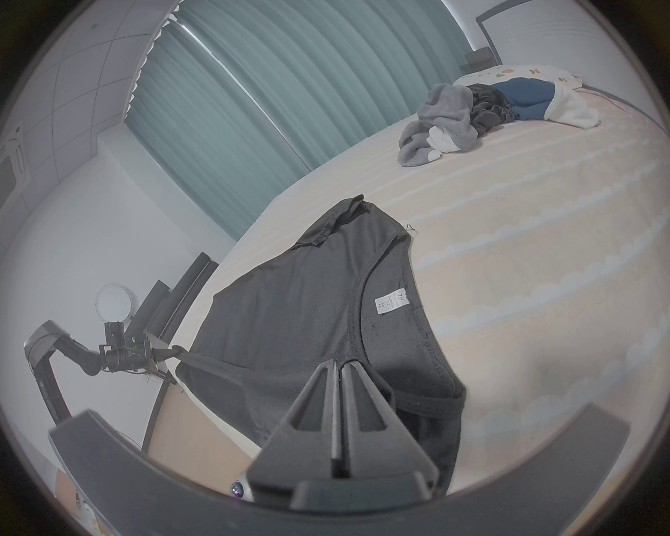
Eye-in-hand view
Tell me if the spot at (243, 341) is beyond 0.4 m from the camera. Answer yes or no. no
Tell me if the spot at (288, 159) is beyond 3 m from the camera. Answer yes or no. no
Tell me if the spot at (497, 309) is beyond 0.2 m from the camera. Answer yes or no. no
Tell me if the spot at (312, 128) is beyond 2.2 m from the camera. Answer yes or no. no
